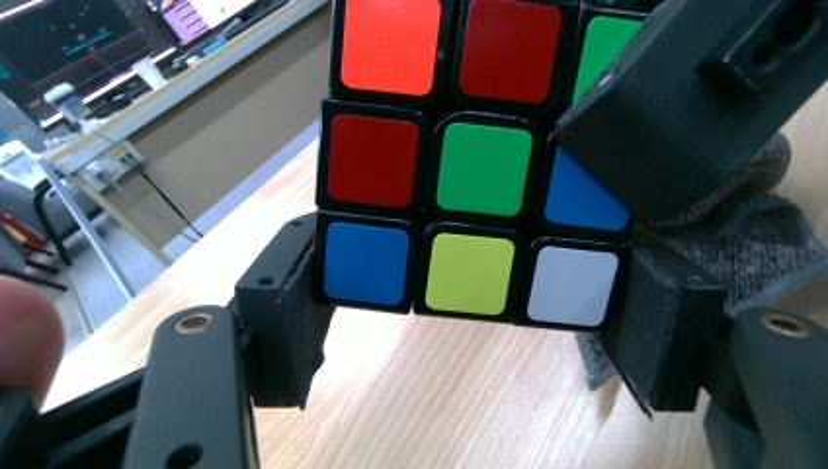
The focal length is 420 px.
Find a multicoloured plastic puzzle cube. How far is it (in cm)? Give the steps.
Pixel: (473, 229)
Endpoints: (321, 148), (576, 165)
Apparent size = √((576 − 321)² + (165 − 148)²) = 256 px
Physical size ≈ 4.9 cm
Depth = focal length × physical size / apparent size = 420 × 4.9 / 256 = 8.0 cm
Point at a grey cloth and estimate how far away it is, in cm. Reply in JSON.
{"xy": [743, 233], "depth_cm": 18.8}
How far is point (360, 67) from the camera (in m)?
0.08
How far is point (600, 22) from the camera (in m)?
0.07
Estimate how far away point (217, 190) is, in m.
1.51
